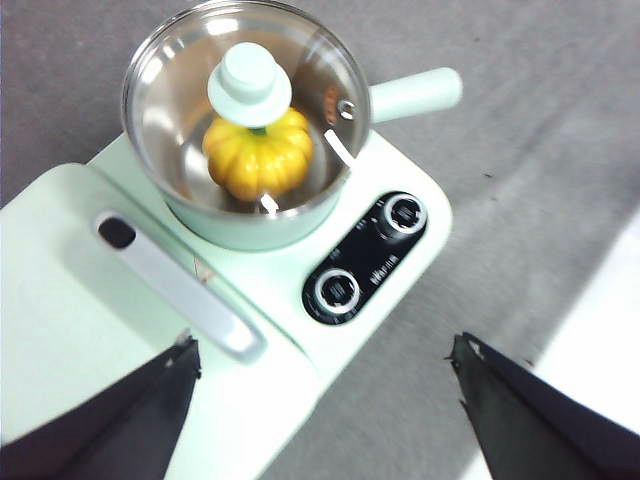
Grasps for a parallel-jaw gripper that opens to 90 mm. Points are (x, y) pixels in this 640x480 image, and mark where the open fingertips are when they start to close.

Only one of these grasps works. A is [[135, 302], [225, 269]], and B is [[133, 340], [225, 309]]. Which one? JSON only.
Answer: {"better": "A", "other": "finger_hits_object"}

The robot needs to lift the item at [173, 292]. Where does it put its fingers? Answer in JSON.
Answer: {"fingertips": [[160, 315], [209, 264]]}

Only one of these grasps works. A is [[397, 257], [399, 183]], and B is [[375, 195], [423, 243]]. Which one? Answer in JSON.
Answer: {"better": "A", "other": "blocked"}

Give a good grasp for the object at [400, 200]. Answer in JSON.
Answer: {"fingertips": [[394, 252], [406, 188]]}

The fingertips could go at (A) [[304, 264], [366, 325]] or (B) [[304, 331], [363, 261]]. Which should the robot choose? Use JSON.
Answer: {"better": "B", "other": "blocked"}

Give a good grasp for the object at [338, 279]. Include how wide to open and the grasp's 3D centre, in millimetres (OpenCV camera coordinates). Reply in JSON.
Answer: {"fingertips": [[299, 322], [366, 266]], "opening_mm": 69, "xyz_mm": [5, 42, 352]}

